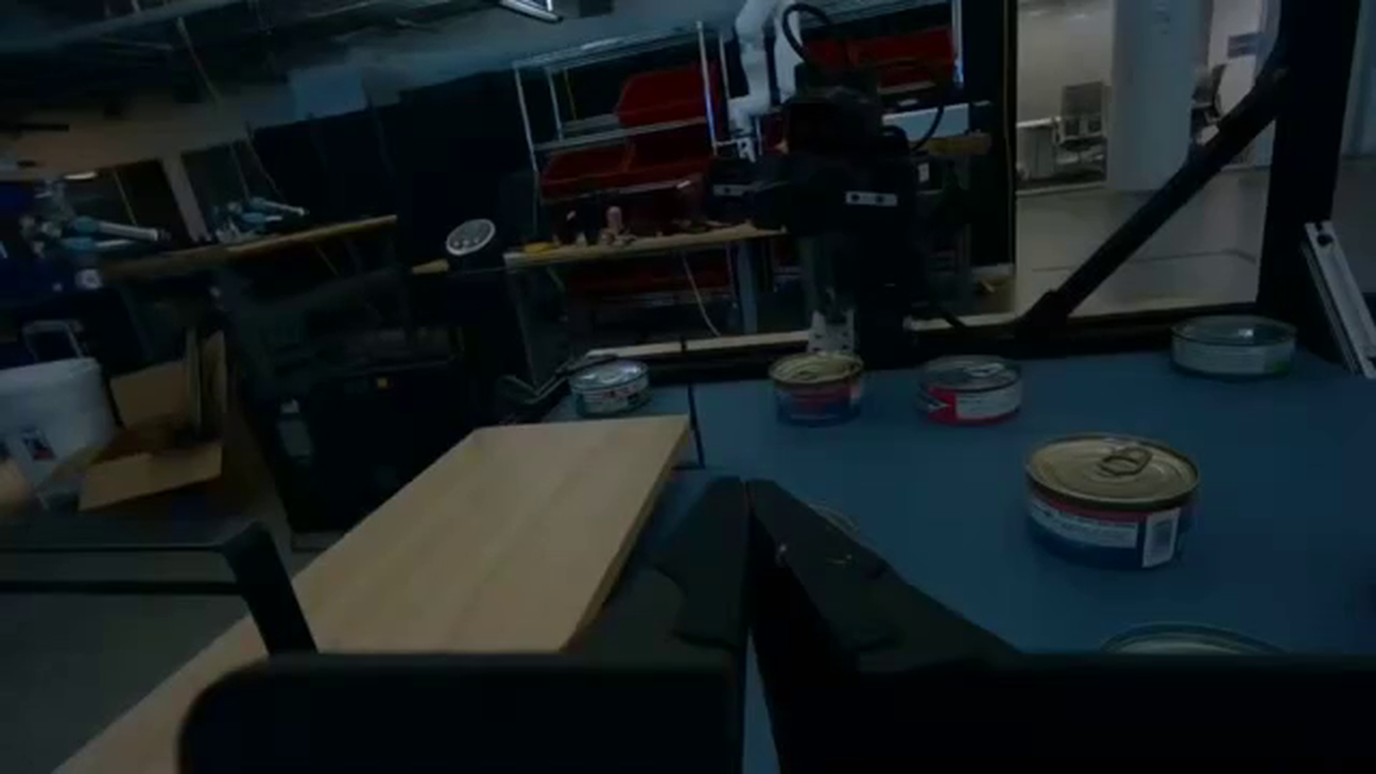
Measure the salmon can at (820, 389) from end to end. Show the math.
Real size ≈ 7.5 cm
Edges: (775, 389), (861, 389)
Size in pixels = 861 − 775 = 86 px
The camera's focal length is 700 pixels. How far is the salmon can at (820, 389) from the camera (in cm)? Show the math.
Distance = focal length × real size ÷ size in pixels = 700 × 7.5 ÷ 86 = 61.0 cm
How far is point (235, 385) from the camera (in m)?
2.865
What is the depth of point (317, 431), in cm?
241.5
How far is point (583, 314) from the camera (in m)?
3.797
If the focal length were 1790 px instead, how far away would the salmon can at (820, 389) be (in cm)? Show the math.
Distance = focal length × real size ÷ size in pixels = 1790 × 7.5 ÷ 86 = 156.1 cm
